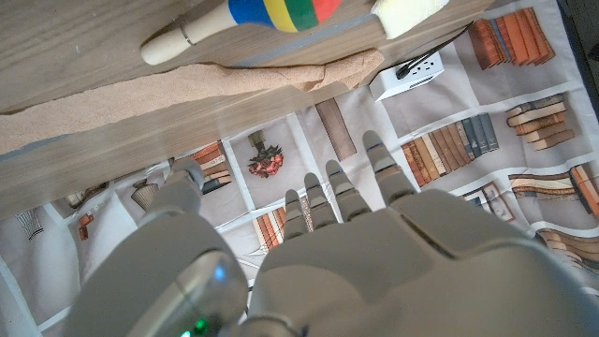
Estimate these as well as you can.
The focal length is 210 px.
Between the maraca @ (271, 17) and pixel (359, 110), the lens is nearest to the maraca @ (271, 17).
